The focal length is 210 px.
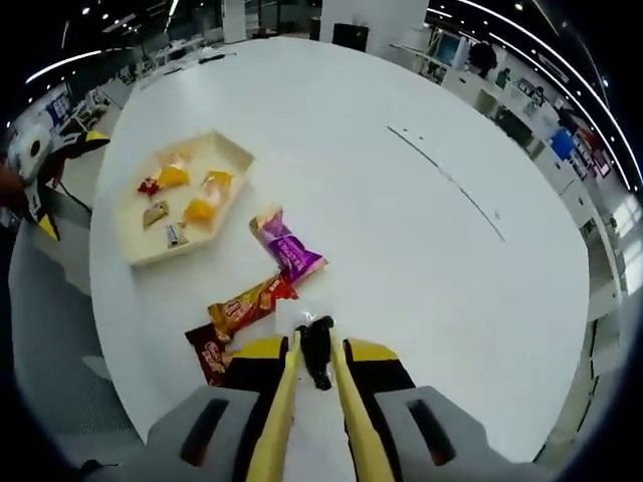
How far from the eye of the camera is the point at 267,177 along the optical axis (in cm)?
26.3

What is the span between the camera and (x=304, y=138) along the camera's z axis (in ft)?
1.010

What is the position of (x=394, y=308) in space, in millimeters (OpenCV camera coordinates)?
(75, 63, 195)

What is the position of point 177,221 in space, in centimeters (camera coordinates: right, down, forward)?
(-17.3, -3.0, 21.9)

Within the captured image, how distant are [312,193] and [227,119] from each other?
26.1 centimetres

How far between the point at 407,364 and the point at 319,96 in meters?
0.507

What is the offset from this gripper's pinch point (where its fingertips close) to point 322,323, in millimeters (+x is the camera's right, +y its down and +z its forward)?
(-9, -1, 13)

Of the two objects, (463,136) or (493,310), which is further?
(463,136)

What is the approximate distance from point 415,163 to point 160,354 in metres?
0.432

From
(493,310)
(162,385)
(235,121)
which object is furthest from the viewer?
(235,121)

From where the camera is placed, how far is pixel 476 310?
19.3 centimetres

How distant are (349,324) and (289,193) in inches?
6.49

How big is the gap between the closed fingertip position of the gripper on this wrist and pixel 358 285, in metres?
0.083

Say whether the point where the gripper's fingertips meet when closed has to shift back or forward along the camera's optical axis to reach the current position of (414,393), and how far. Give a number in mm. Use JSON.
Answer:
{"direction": "back", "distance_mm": 78}

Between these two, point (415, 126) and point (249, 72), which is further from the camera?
point (249, 72)

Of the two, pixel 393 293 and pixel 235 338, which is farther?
pixel 393 293

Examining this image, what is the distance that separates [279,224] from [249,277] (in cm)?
6.2

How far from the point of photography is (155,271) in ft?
0.636

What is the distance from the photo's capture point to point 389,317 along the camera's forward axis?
7.49 inches

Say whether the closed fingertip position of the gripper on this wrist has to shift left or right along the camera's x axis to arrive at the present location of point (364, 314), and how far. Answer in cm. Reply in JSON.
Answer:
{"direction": "right", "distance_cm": 3.2}

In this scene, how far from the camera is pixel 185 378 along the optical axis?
0.148m

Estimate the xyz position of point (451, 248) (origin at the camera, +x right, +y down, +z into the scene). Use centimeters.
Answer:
(16.8, 0.4, 23.0)

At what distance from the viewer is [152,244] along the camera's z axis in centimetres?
20.4

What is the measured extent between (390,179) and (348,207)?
3.40 inches

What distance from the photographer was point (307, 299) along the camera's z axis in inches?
7.66

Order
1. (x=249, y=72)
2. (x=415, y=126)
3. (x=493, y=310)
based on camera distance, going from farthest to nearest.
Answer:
(x=249, y=72) > (x=415, y=126) > (x=493, y=310)

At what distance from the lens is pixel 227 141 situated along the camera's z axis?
0.253 metres
